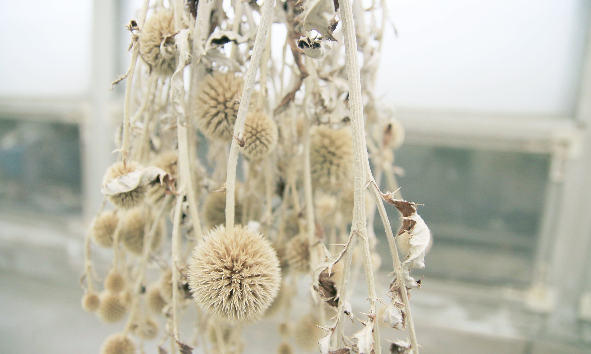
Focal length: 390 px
- Would the small seed pod at (234, 274) go between two walls 0.6 inches apart? Reply YES or NO.
- NO.
